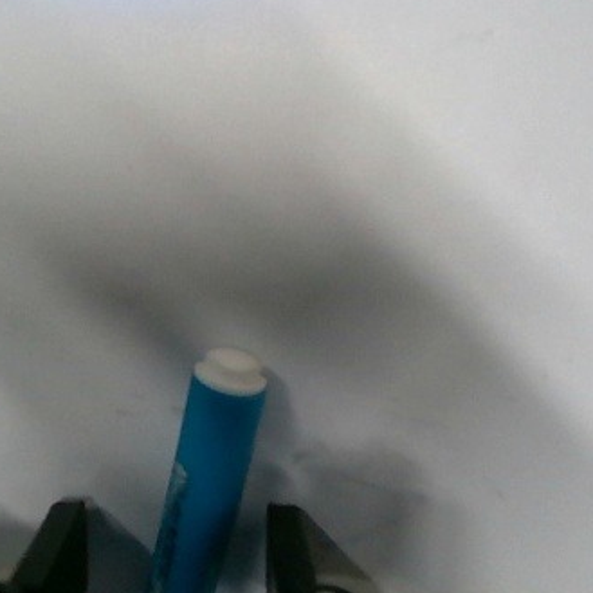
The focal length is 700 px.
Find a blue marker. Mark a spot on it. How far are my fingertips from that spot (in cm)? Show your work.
Where the fingertips would meet: pixel (180, 547), depth ≈ 16.4 cm
Blue marker: pixel (202, 543), depth ≈ 14.1 cm
Ahead = object depth - fingertip depth = 14.1 - 16.4 = -2.3 cm
Right of the fingertips ≈ 0.6 cm
Down from the fingertips ≈ -0.9 cm
Total distance = √(ahead² + right² + down²) = √((-2.3)² + 0.6² + (-0.9)²) = 2.5 cm
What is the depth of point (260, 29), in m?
0.137
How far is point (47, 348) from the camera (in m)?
0.152
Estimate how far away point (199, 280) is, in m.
0.147
